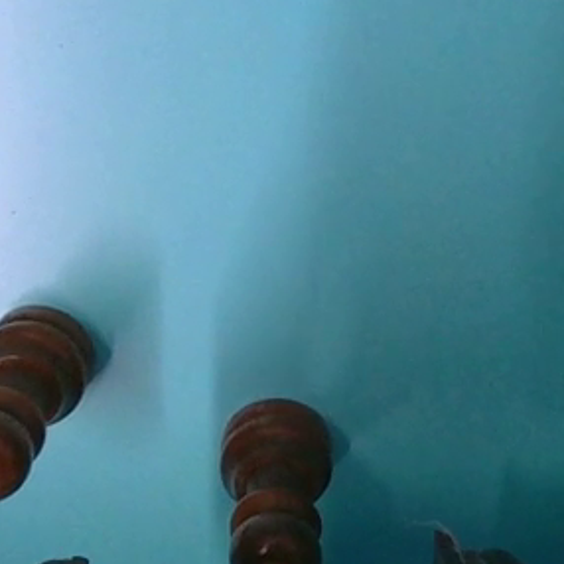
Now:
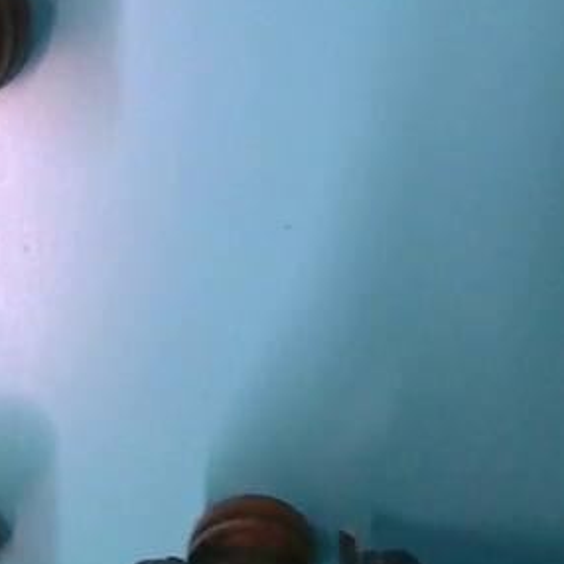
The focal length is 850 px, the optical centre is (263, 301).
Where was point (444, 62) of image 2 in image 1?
out of view
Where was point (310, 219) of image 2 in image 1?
[82, 37]
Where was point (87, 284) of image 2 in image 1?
out of view
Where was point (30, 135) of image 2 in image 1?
out of view
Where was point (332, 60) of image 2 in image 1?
out of view
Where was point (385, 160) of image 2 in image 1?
out of view
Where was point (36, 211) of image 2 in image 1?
out of view
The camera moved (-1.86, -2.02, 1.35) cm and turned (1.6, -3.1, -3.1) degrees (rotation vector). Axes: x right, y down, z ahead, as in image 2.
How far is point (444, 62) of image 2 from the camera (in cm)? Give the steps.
In image 1: out of view, so can't triangulate
Estimated depth: about 7.7 cm
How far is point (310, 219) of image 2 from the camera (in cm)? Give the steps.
In image 1: (82, 37)
Lens distortion: small
Corrected for the turn = (82, 37) rotated by (-1.6, 3.1, 3.1) degrees = (144, 57)
Shift in x = 144 - 310 = -166 px
Pixels from centre = 144 - 263 = -119 px
Depth = (focal length * move right - pixels from centre * move ahead) / shift = (850 * (-1.86) - (-119) * 1.35) / (-166) = (-1581 - (-160.65)) / (-166) = -1420.35 / (-166) = 8.6 cm
